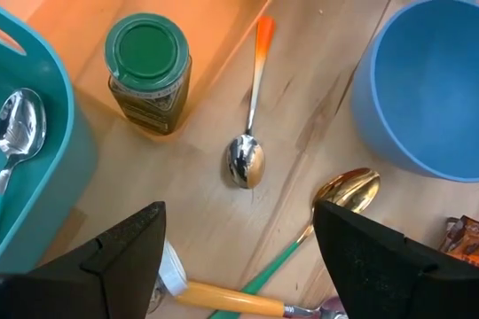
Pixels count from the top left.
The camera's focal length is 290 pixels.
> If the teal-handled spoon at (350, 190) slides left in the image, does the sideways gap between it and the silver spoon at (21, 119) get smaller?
yes
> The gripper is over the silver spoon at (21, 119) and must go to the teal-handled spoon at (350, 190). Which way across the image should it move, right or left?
right
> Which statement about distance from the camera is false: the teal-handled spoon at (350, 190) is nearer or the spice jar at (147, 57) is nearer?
the teal-handled spoon is nearer
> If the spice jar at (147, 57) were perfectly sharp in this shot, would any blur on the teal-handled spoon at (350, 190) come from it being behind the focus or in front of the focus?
behind the focus
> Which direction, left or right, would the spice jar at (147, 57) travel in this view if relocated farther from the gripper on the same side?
left
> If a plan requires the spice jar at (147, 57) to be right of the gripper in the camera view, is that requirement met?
no
